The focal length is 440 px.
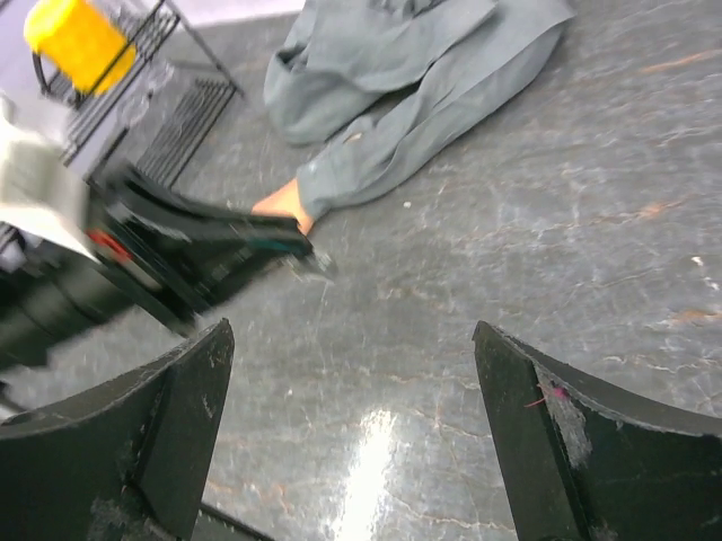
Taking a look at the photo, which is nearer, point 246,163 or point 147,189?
point 147,189

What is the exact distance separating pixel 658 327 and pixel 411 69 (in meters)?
0.377

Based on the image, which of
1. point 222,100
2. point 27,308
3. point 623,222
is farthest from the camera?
point 222,100

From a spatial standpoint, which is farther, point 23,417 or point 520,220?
point 520,220

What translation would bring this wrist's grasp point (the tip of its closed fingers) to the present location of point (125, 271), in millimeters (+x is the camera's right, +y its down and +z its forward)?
(-127, -21, 92)

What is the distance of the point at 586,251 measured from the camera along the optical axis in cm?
39.6

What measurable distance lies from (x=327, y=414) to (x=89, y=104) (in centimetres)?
49.2

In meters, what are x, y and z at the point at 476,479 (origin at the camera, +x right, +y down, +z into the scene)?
(0.095, 0.168, 0.352)

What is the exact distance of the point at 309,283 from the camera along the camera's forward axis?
0.490 meters

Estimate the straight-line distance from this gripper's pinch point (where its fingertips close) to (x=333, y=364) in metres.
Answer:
0.300

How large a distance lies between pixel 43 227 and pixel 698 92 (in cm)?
54.4

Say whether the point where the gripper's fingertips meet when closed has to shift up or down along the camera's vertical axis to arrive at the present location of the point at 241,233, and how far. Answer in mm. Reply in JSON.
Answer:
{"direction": "up", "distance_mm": 45}

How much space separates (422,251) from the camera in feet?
1.494

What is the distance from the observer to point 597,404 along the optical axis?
0.079 meters

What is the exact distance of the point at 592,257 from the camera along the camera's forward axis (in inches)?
15.42

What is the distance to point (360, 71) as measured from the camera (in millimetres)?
542

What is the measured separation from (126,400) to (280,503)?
37.0cm

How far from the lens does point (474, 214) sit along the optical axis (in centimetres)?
45.2

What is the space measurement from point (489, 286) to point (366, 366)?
14.0 centimetres

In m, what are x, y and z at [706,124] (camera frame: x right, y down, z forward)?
(0.322, -0.136, 0.404)

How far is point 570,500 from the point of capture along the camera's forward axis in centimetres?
8.2

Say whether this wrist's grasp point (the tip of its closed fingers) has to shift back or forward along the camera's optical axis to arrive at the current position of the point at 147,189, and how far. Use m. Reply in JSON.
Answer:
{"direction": "forward", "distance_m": 0.109}

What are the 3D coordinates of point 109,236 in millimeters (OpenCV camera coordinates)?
(-128, -18, 225)

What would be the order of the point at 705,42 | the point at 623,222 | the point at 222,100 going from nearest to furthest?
the point at 623,222
the point at 705,42
the point at 222,100

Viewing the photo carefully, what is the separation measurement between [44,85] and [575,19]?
2.079 ft

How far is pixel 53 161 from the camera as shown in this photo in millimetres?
202

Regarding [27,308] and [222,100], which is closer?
[27,308]
